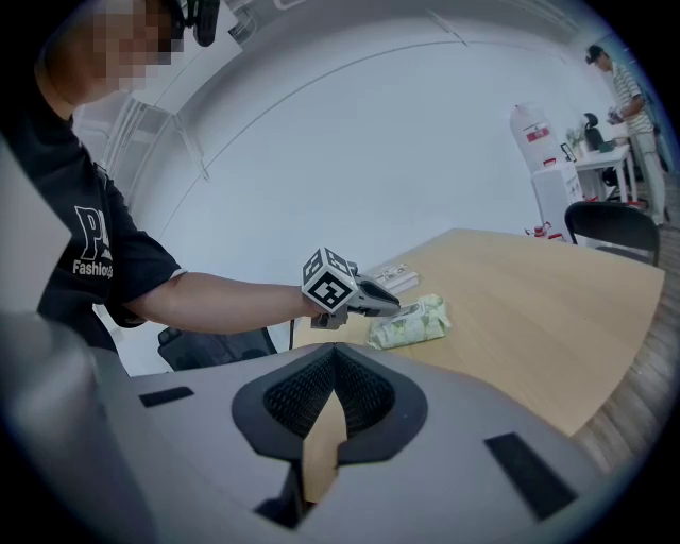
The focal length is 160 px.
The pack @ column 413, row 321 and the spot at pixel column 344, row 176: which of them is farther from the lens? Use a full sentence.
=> Comparing the spot at pixel column 344, row 176 and the pack @ column 413, row 321, the more distant object is the spot at pixel column 344, row 176.
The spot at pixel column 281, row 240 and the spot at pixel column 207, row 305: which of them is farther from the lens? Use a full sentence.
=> Comparing the spot at pixel column 207, row 305 and the spot at pixel column 281, row 240, the more distant object is the spot at pixel column 281, row 240.
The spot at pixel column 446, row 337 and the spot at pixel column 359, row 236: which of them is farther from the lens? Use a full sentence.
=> Comparing the spot at pixel column 359, row 236 and the spot at pixel column 446, row 337, the more distant object is the spot at pixel column 359, row 236.
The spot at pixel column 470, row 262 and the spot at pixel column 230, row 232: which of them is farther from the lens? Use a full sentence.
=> Comparing the spot at pixel column 230, row 232 and the spot at pixel column 470, row 262, the more distant object is the spot at pixel column 230, row 232.
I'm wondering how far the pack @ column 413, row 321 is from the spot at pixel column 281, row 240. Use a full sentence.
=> Taking depth into account, the spot at pixel column 281, row 240 and the pack @ column 413, row 321 are 1.012 m apart.
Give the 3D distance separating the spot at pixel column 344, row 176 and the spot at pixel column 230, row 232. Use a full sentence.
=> The straight-line distance between the spot at pixel column 344, row 176 and the spot at pixel column 230, row 232 is 0.981 m.
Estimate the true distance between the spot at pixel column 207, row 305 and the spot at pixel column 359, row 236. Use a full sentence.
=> distance from the spot at pixel column 207, row 305 to the spot at pixel column 359, row 236 is roughly 0.901 m
